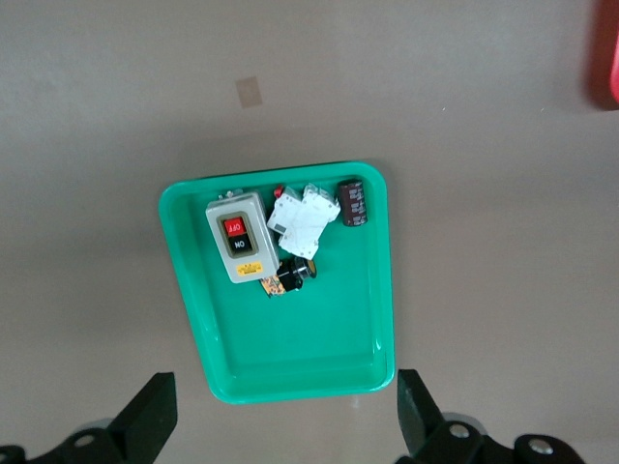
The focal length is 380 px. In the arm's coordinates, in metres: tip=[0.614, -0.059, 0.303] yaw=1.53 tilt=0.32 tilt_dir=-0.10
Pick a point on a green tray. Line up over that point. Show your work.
Green tray: pixel (319, 340)
Spot straight below the gripper: (307, 194)
Offset right in the picture ≈ 0.013 m
Offset up in the picture ≈ -0.225 m
Picture right, in the arm's axes = (cos(yaw), sin(yaw)) = (cos(1.53), sin(1.53)) = (0.041, 0.999)
Picture up, in the arm's axes = (-sin(yaw), cos(yaw)) = (-0.999, 0.041)
Move = offset right · picture right + offset up · picture up = 0.013 · (0.041, 0.999) + (-0.225) · (-0.999, 0.041) = (0.225, 0.004) m
New position = tip + move = (0.614, -0.059) + (0.225, 0.004) = (0.839, -0.055) m
Distance to move = √(0.225² + 0.004²) = 0.225 m
Lined up to begin with (within 0.02 m)? 0.225 ≥ 0.02, so no
